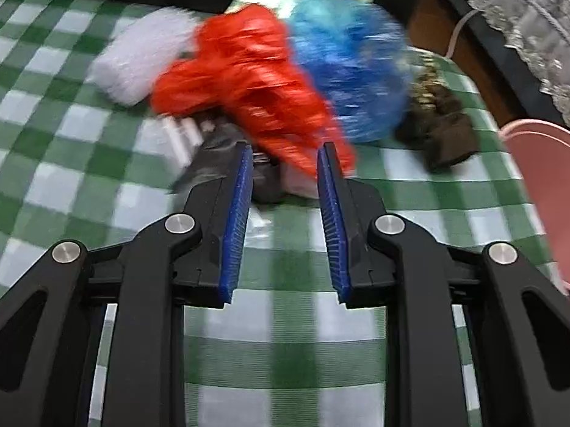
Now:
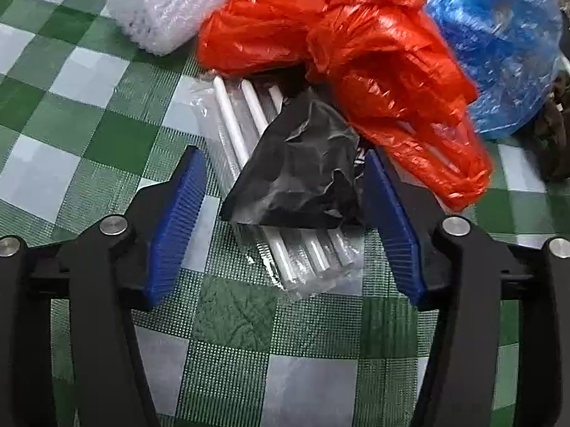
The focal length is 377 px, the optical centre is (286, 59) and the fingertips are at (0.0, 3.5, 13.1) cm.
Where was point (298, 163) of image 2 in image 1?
[212, 162]
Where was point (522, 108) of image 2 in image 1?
[386, 118]
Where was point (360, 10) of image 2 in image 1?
[243, 65]
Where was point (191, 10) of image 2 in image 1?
[148, 74]
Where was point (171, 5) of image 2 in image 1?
[134, 72]
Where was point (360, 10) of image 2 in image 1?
[243, 66]
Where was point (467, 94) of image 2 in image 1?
[324, 110]
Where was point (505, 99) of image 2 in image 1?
[374, 112]
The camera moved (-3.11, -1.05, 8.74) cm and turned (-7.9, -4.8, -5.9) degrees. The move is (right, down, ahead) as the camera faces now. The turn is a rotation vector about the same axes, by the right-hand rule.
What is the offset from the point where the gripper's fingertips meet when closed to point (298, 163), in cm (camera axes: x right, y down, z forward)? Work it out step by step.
Same point in image 1: (212, 162)
Lens distortion: small
With the camera's turn undone = (212, 162) rotated by (7.9, 4.8, 5.9) degrees = (239, 101)
Shift in y = 101 − 163 = -62 px
Pixels from centre = 101 − 59 = 42 px
Depth = (focal length × move down − pixels from centre × move ahead) ÷ shift = (377 × (-1.05) − 42 × 8.74) ÷ (-62) = (-395.85 − 367.08) ÷ (-62) = -762.93 ÷ (-62) = 12.3 cm
Right of the camera = (x − centre x) × depth ÷ focal length = (298 − 286) × 12.3 ÷ 377 = 0.4 cm
Down from the camera = (y − centre y) × depth ÷ focal length = (163 − 59) × 12.3 ÷ 377 = 3.4 cm
Offset = (right, down, depth) − fingertips = (0.4, 3.4, 12.3) − (0.0, 3.5, 13.1) = (0.4, -0.1, -0.8) cm
If I closed now, would that point be between the fingertips? yes
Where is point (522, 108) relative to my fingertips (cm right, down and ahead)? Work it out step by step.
Same point in image 1: (386, 118)
Lens distortion: too large to triangulate
Estimated depth ≈ 16.4 cm
Right of the camera ≈ 12.0 cm
Down from the camera ≈ 2.5 cm
Offset = (right, down, depth) − fingertips = (12.0, 2.5, 16.4) − (0.0, 3.5, 13.1) = (12.0, -1.0, 3.3) cm
If I closed now, would that point be between the fingertips? no
